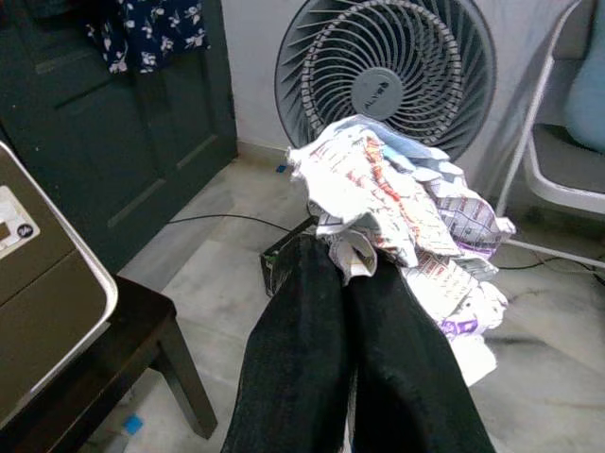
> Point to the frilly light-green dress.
not visible
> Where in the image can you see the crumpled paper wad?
x=396, y=203
